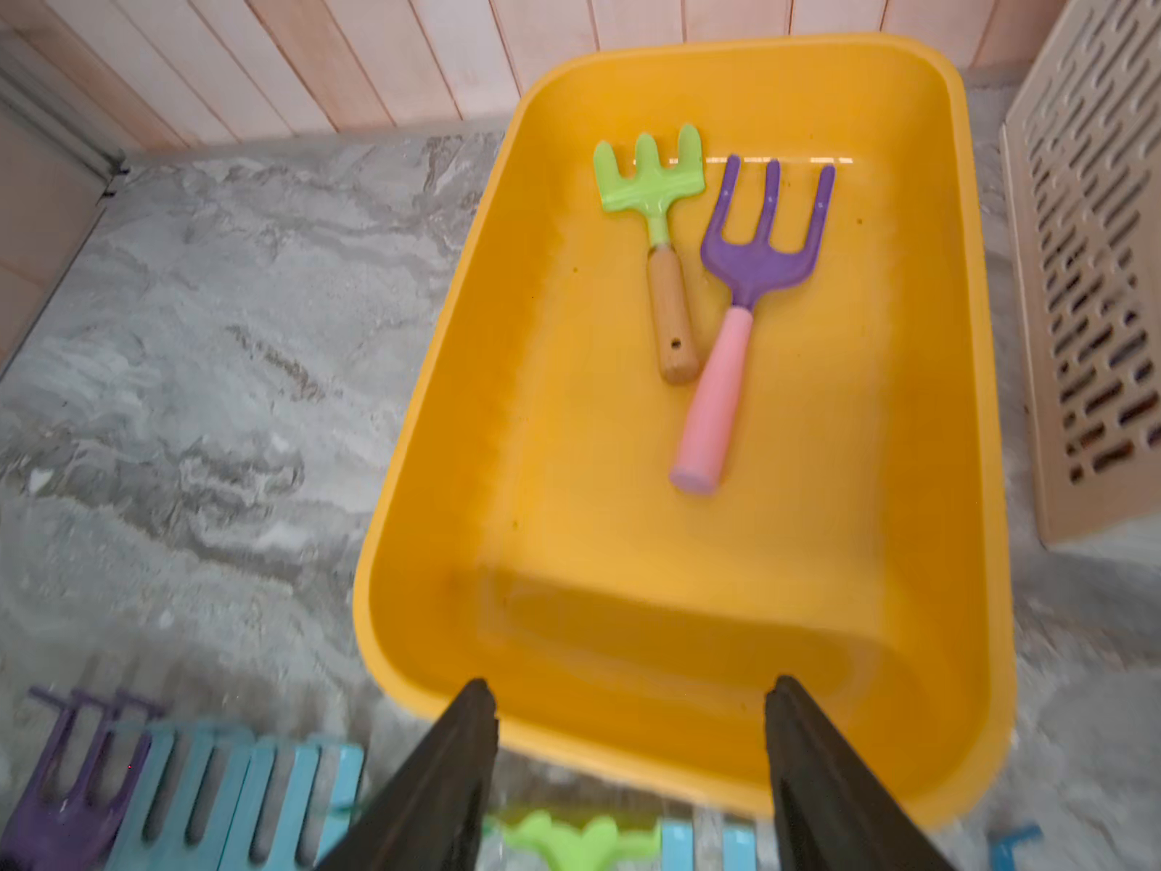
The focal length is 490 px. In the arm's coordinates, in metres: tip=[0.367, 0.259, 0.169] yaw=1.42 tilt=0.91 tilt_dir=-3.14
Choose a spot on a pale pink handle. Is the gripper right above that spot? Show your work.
Pale pink handle: at (703, 446)
Spot straight below the gripper: (698, 687)
Gap right in the image ≈ 0.009 m
Gap up in the image ≈ 0.105 m
Image right, in the arm's axes = (cos(yaw), sin(yaw)) = (cos(1.42), sin(1.42)) = (0.150, 0.989)
Image up, in the arm's axes = (-sin(yaw), cos(yaw)) = (-0.989, 0.150)
Move = gap right × image right + gap up × image up = 0.009 × (0.150, 0.989) + 0.105 × (-0.989, 0.150) = (-0.102, 0.025) m
Goal = tip + move = (0.367, 0.259) + (-0.102, 0.025) = (0.265, 0.284) m
Distance to move = √((-0.102)² + 0.025²) = 0.105 m
Lined up (within 0.02 m)? 0.105 ≥ 0.02, so no
